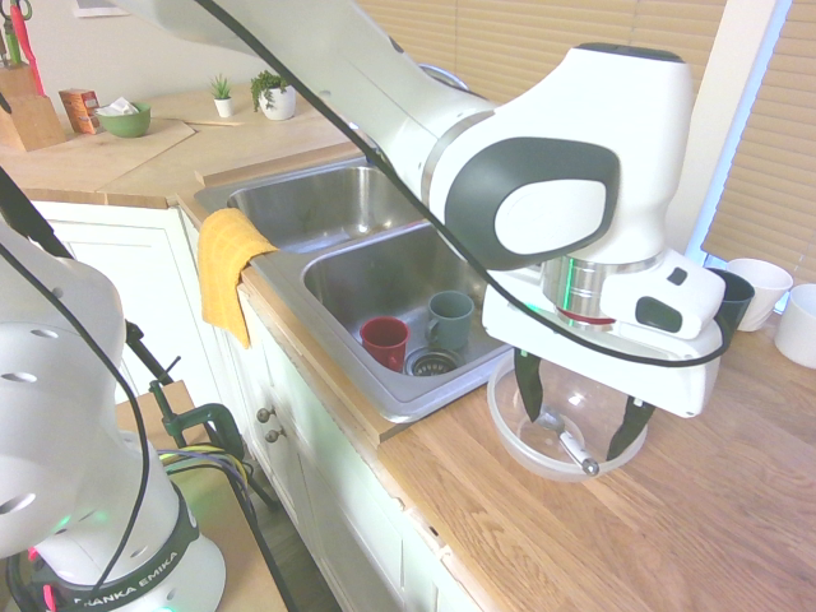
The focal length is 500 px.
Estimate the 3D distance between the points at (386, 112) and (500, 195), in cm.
13.3
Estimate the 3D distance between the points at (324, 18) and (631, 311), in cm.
27.9
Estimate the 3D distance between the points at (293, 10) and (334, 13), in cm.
3.9
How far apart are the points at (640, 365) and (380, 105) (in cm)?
27.4
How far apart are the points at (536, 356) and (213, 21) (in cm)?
36.2
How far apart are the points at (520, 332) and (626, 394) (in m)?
0.101
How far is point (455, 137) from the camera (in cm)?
30.7
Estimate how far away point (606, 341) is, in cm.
39.9
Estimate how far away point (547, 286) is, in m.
0.385
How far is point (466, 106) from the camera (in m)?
0.342
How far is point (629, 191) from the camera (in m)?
0.315
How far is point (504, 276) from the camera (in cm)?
44.1
